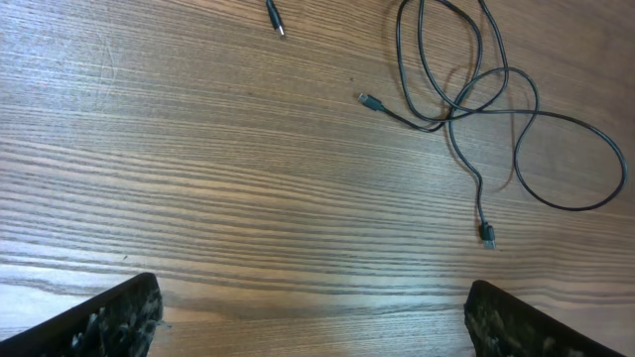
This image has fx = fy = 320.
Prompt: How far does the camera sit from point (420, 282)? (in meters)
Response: 0.372 meters

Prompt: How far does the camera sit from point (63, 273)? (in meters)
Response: 0.258 meters

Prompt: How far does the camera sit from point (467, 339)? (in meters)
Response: 0.416 meters

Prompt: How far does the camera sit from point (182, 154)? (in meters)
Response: 0.268 meters

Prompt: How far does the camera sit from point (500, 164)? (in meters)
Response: 0.375 meters

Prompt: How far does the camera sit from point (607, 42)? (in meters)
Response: 0.390 meters

